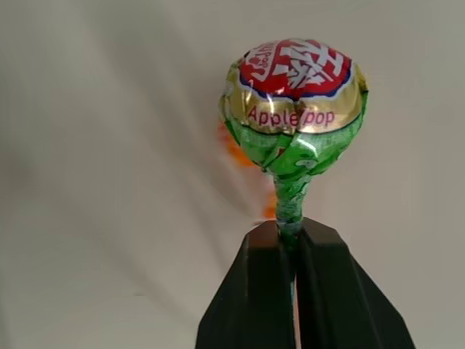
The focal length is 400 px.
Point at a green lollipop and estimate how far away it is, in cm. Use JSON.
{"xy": [293, 109], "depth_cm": 7.3}
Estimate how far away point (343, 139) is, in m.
0.077
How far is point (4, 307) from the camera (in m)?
0.132
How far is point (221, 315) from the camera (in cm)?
6.8
